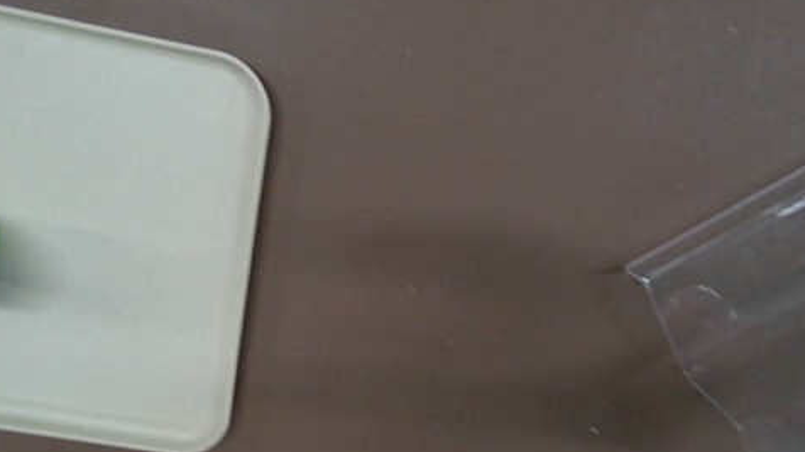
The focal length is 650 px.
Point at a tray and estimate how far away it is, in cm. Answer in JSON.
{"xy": [117, 232], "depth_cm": 41.3}
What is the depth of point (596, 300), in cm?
44.6
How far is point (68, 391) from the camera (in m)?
0.446
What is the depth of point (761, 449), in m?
0.489
